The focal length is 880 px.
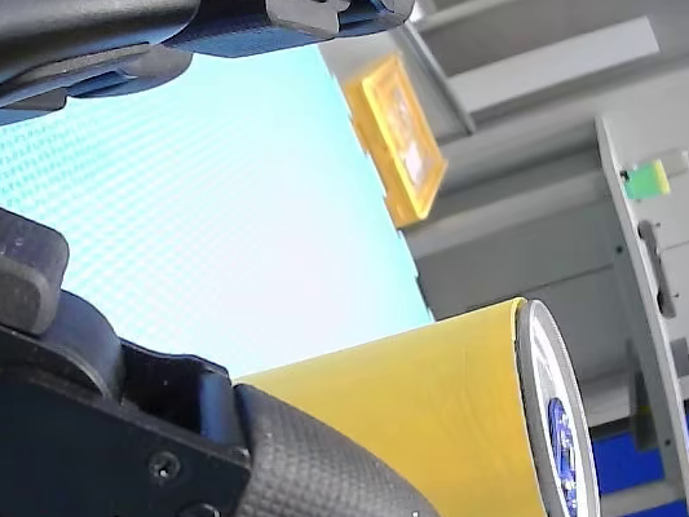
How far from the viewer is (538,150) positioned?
234.9 cm

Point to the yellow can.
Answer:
(449, 429)

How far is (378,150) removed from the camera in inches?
64.39

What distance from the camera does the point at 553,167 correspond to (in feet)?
7.750

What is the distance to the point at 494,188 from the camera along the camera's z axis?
2.407m

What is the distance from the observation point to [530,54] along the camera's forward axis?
2.544 meters

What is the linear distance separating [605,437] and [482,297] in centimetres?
60.3

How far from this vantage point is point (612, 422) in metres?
2.561

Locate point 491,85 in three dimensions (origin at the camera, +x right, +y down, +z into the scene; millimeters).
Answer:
(448, -521, 2586)

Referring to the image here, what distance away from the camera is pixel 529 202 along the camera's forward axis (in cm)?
165.2

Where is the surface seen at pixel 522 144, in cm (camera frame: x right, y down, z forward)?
(48.8, -31.4, 235.0)

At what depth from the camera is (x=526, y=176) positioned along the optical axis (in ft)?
7.817
